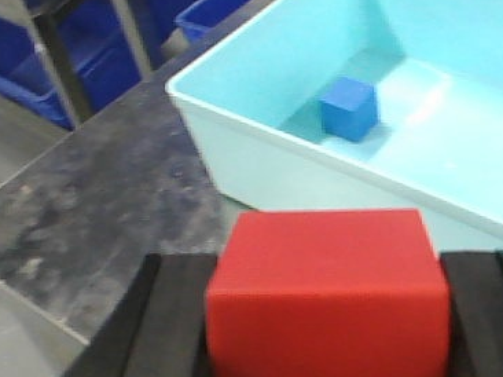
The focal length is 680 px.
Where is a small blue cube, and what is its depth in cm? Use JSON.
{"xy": [347, 110], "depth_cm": 52.3}
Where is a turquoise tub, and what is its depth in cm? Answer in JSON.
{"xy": [283, 169], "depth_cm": 43.6}
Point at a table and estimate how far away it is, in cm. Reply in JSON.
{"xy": [92, 204], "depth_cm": 52.9}
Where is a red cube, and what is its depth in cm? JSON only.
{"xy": [330, 336], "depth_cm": 9.4}
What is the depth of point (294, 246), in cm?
10.6
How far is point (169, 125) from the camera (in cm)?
59.4
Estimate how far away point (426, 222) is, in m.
0.381
